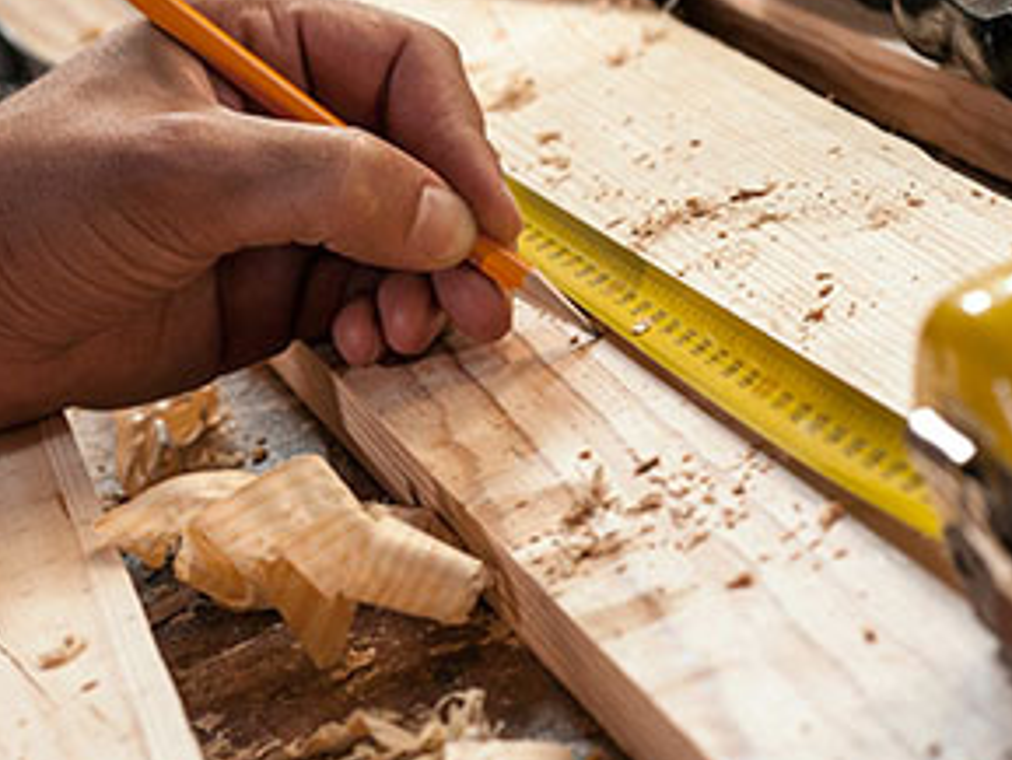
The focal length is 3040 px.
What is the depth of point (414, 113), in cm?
83.2
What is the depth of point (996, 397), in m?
0.611
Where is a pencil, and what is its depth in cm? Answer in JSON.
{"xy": [309, 113], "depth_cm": 82.4}
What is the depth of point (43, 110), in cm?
79.6
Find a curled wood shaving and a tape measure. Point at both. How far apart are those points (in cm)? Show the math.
Curled wood shaving: at (295, 551), depth ≈ 73.6 cm
Tape measure: at (593, 267), depth ≈ 83.2 cm
Difference across the image ≈ 10.1 cm
Depth difference = 83.2 − 73.6 = 9.6 cm
Straight-line distance = √(difference across the image² + depth difference²) = √(10.1² + 9.6²) = 13.9 cm
